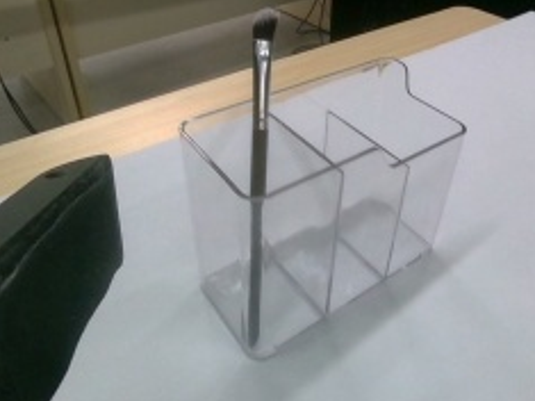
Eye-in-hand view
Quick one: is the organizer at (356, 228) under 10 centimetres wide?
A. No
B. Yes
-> A.
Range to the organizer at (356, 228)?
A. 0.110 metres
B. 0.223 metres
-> B.
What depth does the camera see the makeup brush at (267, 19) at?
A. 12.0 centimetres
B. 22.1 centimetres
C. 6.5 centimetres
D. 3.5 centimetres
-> B.
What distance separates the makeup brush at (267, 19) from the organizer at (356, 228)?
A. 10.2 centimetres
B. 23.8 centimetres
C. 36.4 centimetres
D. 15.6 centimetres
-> A.
